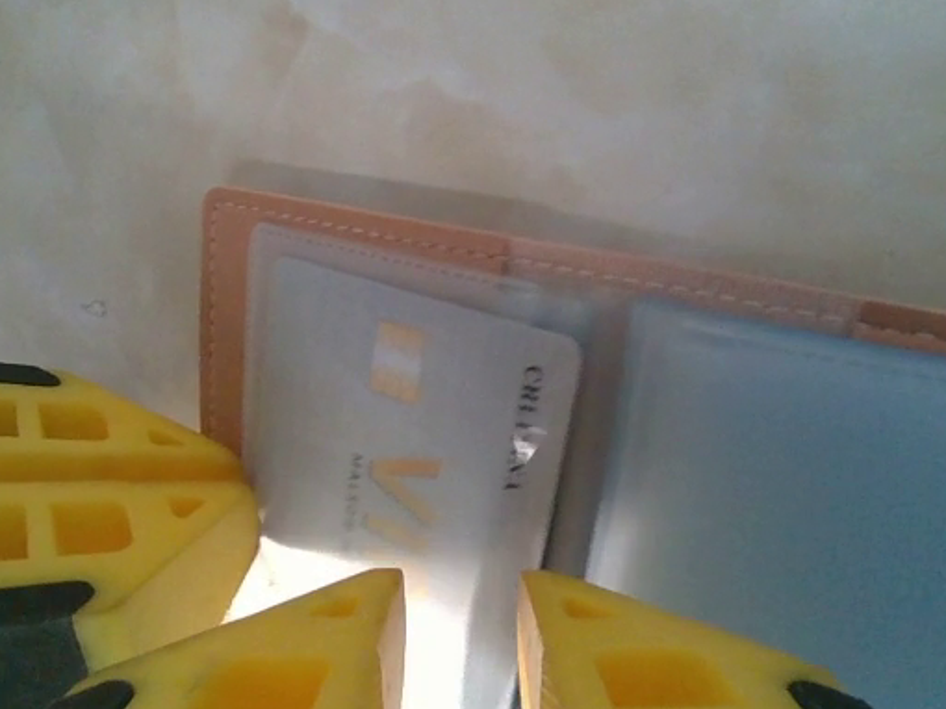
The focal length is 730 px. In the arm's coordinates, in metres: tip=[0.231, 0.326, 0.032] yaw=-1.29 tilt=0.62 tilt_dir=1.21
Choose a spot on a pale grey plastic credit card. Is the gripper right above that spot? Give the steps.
Pale grey plastic credit card: pixel (423, 414)
Where the gripper would land: (502, 574)
Error right in the picture ≈ -0.011 m
Error up in the picture ≈ 0.022 m
Picture right, in the arm's axes = (cos(yaw), sin(yaw)) = (cos(-1.29), sin(-1.29)) = (0.277, -0.961)
Picture up, in the arm's axes = (-sin(yaw), cos(yaw)) = (0.961, 0.277)
Move = error right × picture right + error up × picture up = -0.011 × (0.277, -0.961) + 0.022 × (0.961, 0.277) = (0.018, 0.017) m
Target = tip + move = (0.231, 0.326) + (0.018, 0.017) = (0.249, 0.343) m
Length of the move = √(0.018² + 0.017²) = 0.025 m
Lined up (within 0.02 m)? 0.025 ≥ 0.02, so no
